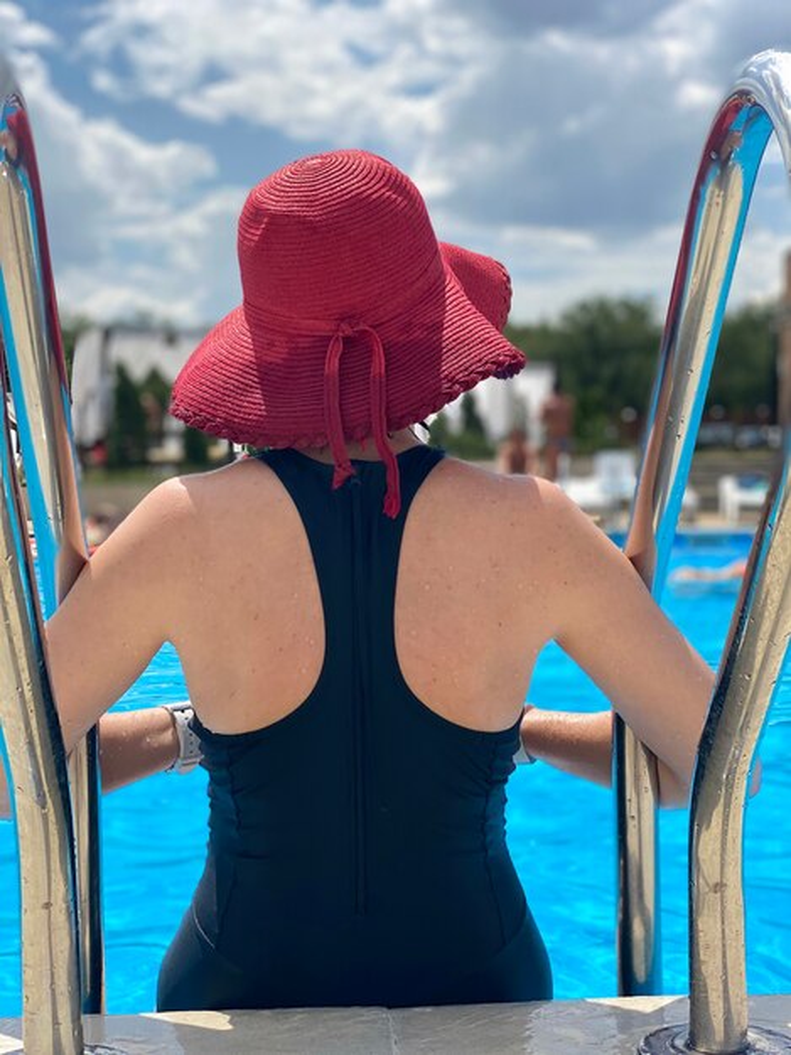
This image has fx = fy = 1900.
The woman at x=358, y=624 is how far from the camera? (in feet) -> 5.4
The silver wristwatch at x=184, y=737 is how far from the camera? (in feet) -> 6.5
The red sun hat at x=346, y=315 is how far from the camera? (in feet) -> 5.5
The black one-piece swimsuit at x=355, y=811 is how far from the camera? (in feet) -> 5.6
